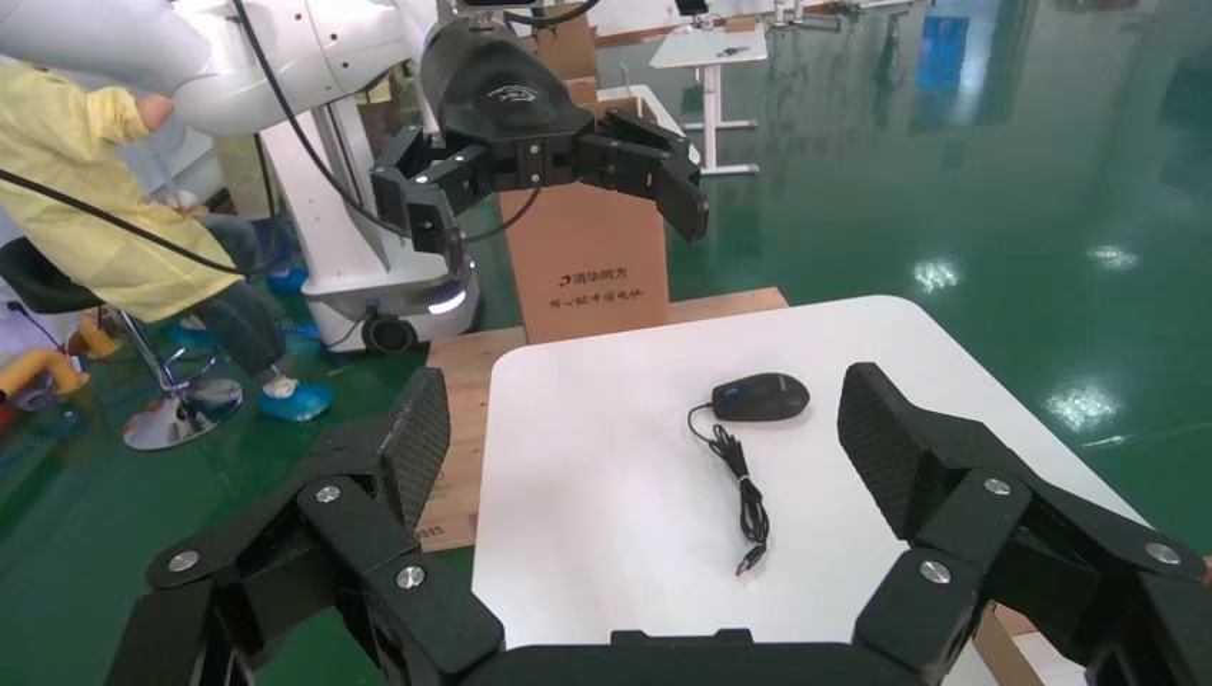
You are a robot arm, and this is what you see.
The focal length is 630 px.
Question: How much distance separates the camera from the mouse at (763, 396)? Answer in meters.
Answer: 0.667 m.

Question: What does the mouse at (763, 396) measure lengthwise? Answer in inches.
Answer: 4.1 in.

